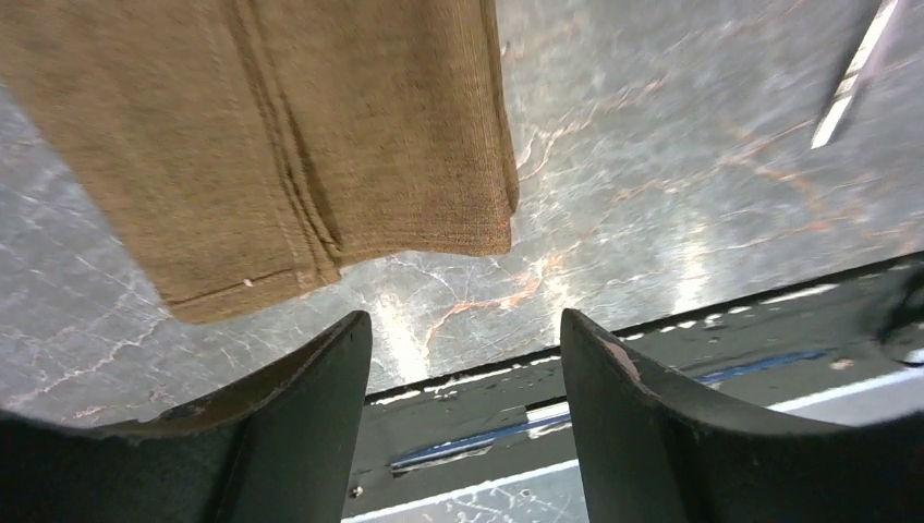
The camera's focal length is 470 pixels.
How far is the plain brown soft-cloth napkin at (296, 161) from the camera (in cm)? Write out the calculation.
Real span ~ 16.7 cm
Edges: (65, 161), (513, 161)
Span in pixels = 513 - 65 = 448 px
Depth = focal length * real span / span in pixels = 470 * 16.7 / 448 = 17.5 cm
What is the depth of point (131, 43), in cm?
14.6
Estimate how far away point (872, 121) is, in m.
0.224
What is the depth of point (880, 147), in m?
0.233
